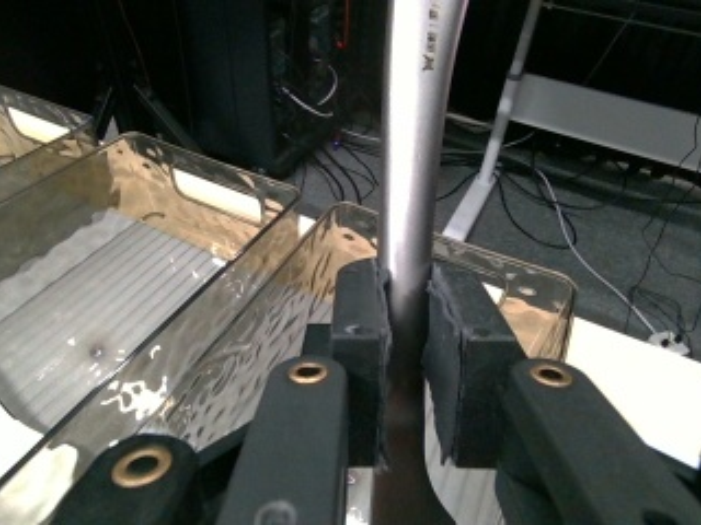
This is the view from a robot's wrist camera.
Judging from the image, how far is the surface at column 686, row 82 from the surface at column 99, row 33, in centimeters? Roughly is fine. Around 160 cm.
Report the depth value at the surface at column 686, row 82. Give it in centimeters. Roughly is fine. Around 138 cm.
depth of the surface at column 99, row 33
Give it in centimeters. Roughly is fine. Around 111 cm.
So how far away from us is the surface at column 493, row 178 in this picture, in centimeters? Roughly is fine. Around 168 cm.
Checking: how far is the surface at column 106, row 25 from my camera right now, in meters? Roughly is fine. Around 1.10 m.
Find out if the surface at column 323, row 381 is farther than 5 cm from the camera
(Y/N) Y.
